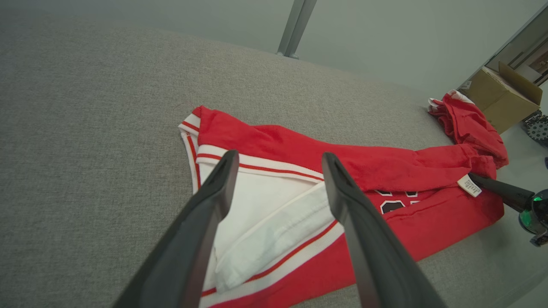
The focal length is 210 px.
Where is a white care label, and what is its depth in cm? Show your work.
Position in the image: (467, 184)
Edge pixels: (461, 178), (477, 195)
Apparent span = √((477 - 461)² + (195 - 178)²) = 23 px
Physical span ≈ 3.1 cm
Depth = focal length × physical span / apparent span = 210 × 3.1 / 23 = 28.3 cm
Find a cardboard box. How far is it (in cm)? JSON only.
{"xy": [505, 95], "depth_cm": 84.5}
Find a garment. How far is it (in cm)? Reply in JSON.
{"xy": [280, 263], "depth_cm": 15.4}
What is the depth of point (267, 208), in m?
0.179
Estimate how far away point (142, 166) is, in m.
0.171
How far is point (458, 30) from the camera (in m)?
0.727
